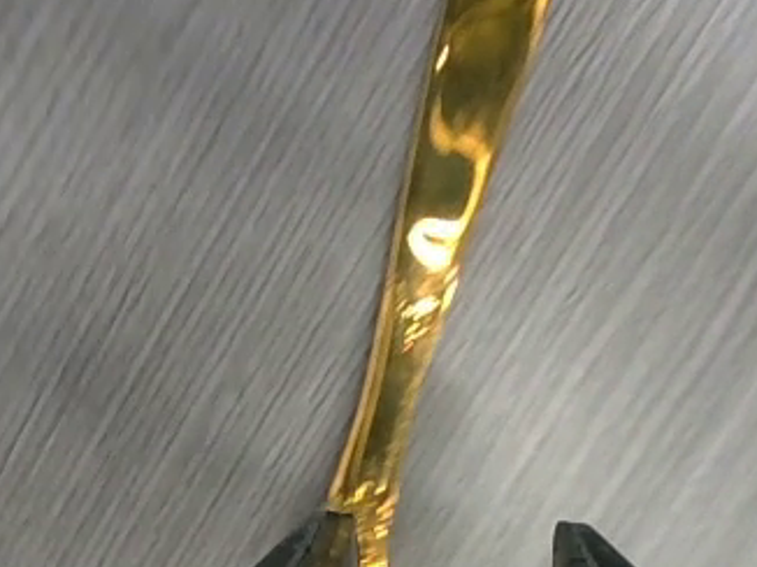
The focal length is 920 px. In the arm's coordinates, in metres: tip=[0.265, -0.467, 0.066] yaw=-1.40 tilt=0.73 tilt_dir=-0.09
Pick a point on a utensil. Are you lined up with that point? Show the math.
Utensil: at (433, 249)
Where the gripper would land if it went straight down: (406, 469)
Offset right in the picture ≈ 0.006 m
Offset up in the picture ≈ 0.046 m
Picture right, in the arm's axes = (cos(yaw), sin(yaw)) = (cos(-1.40), sin(-1.40)) = (0.170, -0.985)
Picture up, in the arm's axes = (-sin(yaw), cos(yaw)) = (0.985, 0.170)
Move = offset right × picture right + offset up × picture up = 0.006 × (0.170, -0.985) + 0.046 × (0.985, 0.170) = (0.046, 0.002) m
Target = tip + move = (0.265, -0.467) + (0.046, 0.002) = (0.311, -0.465) m
Length of the move = √(0.046² + 0.002²) = 0.046 m
Lined up (within 0.02 m)? 0.046 ≥ 0.02, so no
